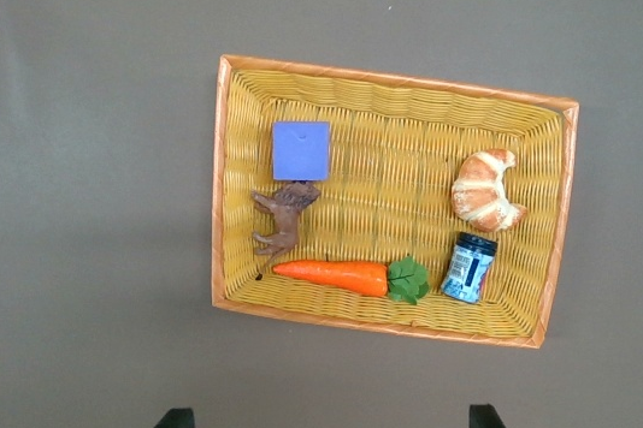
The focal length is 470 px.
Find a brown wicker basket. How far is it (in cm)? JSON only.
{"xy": [403, 132], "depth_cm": 56.5}
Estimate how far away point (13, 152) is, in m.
0.576
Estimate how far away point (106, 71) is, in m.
0.562
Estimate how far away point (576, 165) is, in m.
0.575
